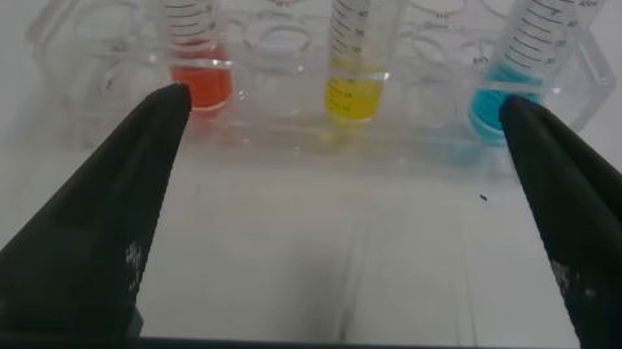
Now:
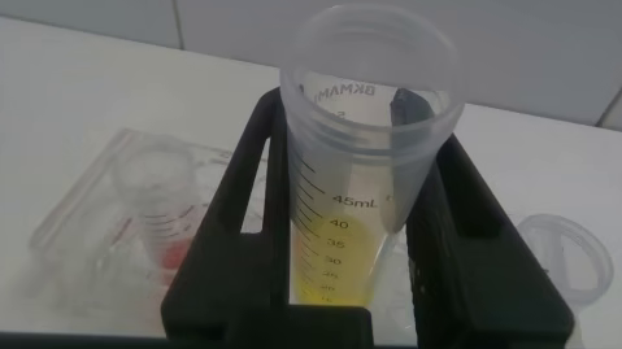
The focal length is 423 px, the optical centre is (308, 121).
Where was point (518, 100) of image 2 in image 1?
out of view
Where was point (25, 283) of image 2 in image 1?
[22, 133]
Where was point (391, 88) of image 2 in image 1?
out of view
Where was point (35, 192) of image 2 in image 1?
[7, 56]
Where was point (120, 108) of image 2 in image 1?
out of view
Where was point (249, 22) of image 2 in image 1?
out of view
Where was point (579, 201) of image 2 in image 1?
hidden
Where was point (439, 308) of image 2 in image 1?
on the gripper
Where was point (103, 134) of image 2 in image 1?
out of view
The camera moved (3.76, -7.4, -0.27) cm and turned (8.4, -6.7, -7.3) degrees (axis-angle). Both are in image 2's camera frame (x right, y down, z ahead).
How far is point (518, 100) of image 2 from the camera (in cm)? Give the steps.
Match in image 1: out of view, so can't triangulate
Estimated depth ≈ 37.7 cm
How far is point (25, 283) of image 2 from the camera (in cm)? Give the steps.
Match in image 1: (22, 133)
Lens distortion: small
With the camera's turn undone = (22, 133) rotated by (-8.4, 6.7, 7.3) degrees = (84, 161)
Disparity in y = 161 − 283 = -122 px
Pixels from centre = 161 − 121 = 40 px
Depth = (focal length × move down − pixels from centre × move ahead) / disparity = (423 × (-7.4) − 40 × (-0.27)) / (-122) = (-3130.2 − (-10.8)) / (-122) = -3119.4 / (-122) = 25.6 cm
